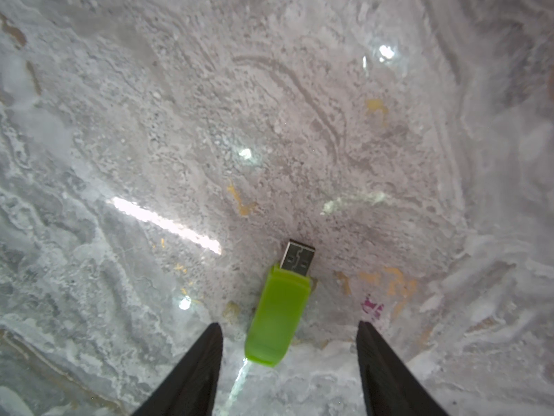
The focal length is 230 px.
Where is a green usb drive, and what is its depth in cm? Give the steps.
Pixel: (279, 316)
Opposite edges: (261, 364), (302, 244)
Size in pixels = √((302 − 261)² + (364 − 244)²) = 127 px
True size ≈ 5.5 cm
Distance = focal length × true size / size in pixels = 230 × 5.5 / 127 = 10.0 cm
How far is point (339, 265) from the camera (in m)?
0.103
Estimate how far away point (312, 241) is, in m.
0.100
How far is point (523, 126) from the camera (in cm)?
9.2
